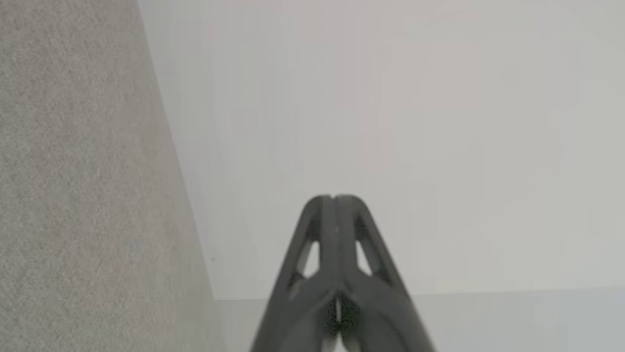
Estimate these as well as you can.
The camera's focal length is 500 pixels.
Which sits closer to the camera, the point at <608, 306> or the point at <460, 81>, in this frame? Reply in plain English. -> the point at <460, 81>
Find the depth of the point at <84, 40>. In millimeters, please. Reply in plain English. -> 279 mm, roughly.
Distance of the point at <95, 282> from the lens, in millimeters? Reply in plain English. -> Maybe 286 mm.
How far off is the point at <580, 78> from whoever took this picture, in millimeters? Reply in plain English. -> 529 mm.
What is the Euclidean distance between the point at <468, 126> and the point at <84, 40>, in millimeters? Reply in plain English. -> Just about 438 mm.
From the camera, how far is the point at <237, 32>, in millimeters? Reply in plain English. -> The point at <237, 32> sits about 541 mm away.
